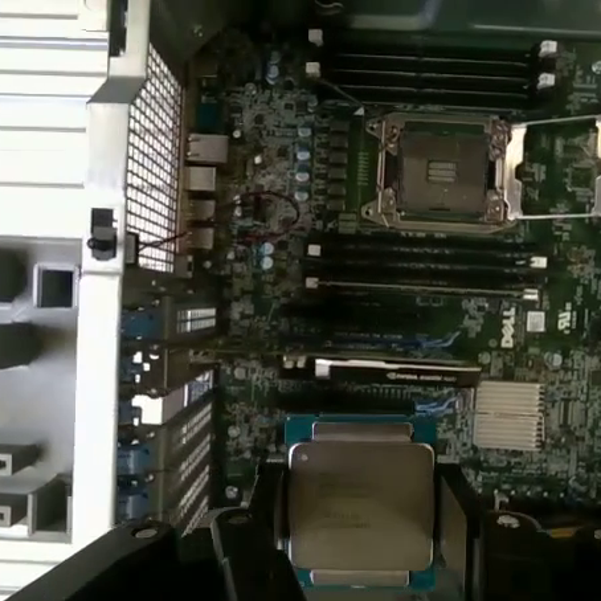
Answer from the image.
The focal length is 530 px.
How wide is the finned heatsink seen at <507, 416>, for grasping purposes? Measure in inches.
1.8 inches
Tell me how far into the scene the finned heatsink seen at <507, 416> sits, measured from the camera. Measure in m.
0.346 meters
